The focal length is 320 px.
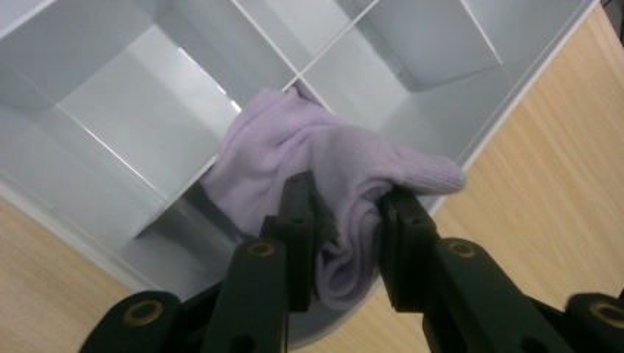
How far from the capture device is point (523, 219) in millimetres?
229

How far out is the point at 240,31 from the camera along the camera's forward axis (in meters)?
0.116

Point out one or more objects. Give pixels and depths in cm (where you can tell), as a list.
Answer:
- white divided tray (111, 111): 14.0 cm
- lilac sock (324, 155)

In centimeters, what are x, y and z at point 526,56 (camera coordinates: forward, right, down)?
(13.2, 8.9, -5.0)

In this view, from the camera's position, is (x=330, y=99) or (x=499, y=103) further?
(x=330, y=99)

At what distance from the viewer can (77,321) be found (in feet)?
0.462

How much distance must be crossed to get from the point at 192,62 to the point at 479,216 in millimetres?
199

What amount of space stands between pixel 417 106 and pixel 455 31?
0.046 m

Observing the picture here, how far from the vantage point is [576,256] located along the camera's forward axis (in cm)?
25.0

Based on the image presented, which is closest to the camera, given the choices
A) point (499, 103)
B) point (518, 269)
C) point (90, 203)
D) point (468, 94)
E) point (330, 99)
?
point (90, 203)

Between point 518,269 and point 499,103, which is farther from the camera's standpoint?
point 518,269

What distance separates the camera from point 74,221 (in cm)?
7.5

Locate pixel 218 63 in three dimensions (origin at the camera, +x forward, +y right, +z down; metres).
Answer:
(0.152, -0.044, -0.054)

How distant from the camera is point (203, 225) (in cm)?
15.3

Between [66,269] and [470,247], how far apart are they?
16.0 cm

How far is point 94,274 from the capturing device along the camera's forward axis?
0.142 metres

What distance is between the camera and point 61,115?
0.438 feet

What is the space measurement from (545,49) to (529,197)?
0.457 ft
